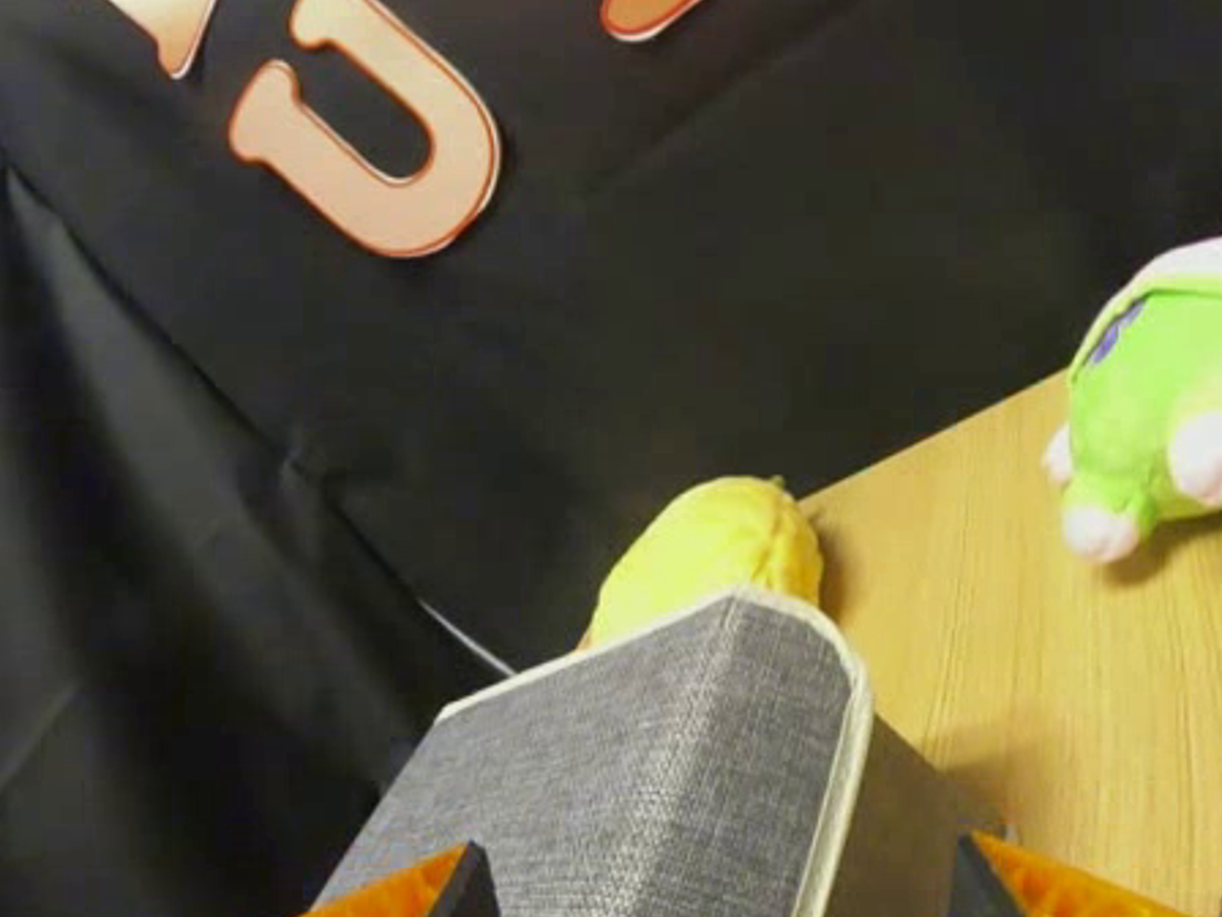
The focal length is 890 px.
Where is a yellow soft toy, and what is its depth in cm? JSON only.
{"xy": [713, 549], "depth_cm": 52.5}
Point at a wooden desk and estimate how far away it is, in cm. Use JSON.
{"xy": [1133, 672], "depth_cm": 34.1}
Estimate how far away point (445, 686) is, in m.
1.095
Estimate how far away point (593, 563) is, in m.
1.032
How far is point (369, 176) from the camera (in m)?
0.771
